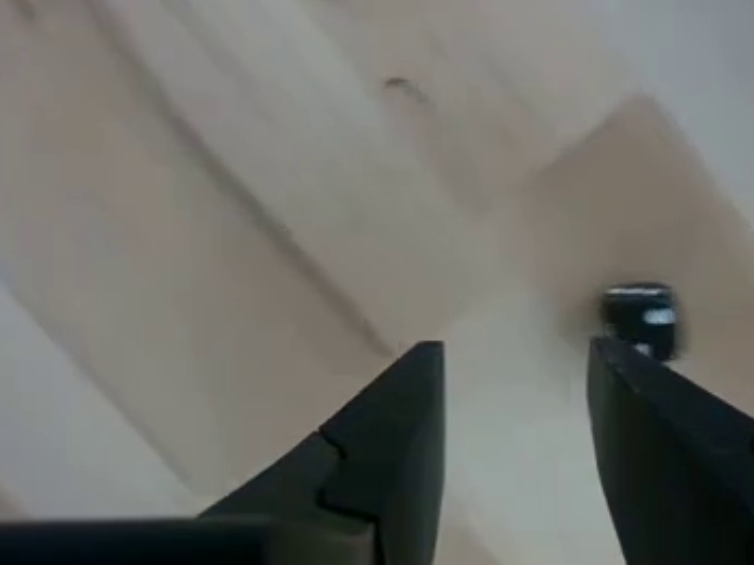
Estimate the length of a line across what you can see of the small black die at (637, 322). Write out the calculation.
Real size: about 1.5 cm
Opposite edges: (604, 322), (677, 322)
Apparent size = 677 - 604 = 73 px
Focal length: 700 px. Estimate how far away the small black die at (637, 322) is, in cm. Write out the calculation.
Depth = focal length * real size / apparent size = 700 * 1.5 / 73 = 14.4 cm
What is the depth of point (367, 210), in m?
0.15
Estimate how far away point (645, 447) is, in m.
0.08
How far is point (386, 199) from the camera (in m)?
0.15
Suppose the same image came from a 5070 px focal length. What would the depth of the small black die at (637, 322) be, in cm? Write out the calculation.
Depth = focal length * real size / apparent size = 5070 * 1.5 / 73 = 104.2 cm
